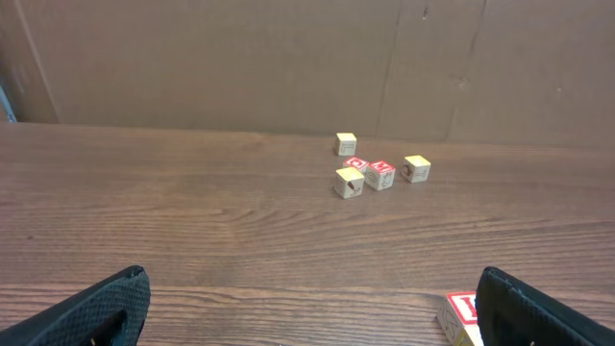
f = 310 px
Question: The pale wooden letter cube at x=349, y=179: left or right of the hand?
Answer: right

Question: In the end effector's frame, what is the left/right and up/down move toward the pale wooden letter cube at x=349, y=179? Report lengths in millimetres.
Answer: 55 right; 122 down

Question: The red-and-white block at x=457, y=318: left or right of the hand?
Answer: right

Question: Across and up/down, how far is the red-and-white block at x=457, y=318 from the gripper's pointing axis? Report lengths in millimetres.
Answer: 120 right; 141 down

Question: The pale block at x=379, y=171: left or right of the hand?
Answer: right

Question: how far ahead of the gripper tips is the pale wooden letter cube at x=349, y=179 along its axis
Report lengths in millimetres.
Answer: 308

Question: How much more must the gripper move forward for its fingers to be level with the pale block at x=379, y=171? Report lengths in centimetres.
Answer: 33.3

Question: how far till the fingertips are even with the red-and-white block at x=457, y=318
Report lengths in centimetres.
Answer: 10.1

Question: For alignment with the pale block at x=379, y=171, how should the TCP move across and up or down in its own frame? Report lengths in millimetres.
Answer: 101 right; 122 down

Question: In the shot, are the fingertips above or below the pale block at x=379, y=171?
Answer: below

